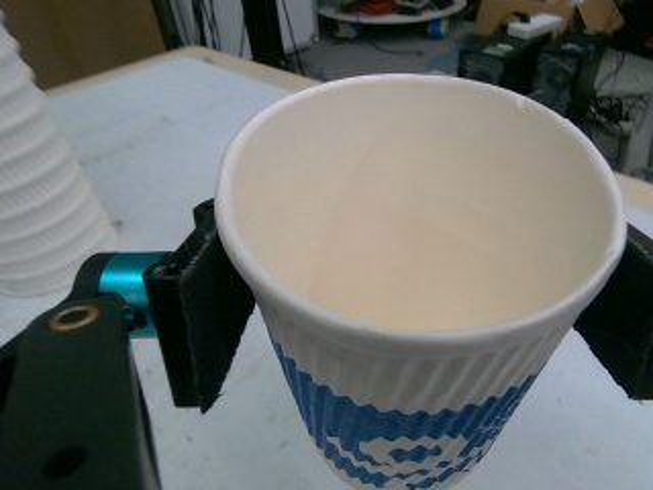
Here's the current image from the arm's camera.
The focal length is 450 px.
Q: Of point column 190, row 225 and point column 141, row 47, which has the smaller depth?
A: point column 190, row 225
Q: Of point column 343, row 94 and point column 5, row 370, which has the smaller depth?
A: point column 5, row 370
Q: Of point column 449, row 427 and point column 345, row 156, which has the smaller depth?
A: point column 449, row 427
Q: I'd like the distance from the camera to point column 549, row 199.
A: 9.0 cm
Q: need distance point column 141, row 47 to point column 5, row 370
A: 207.2 cm
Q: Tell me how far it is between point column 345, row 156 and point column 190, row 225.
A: 25.4 cm
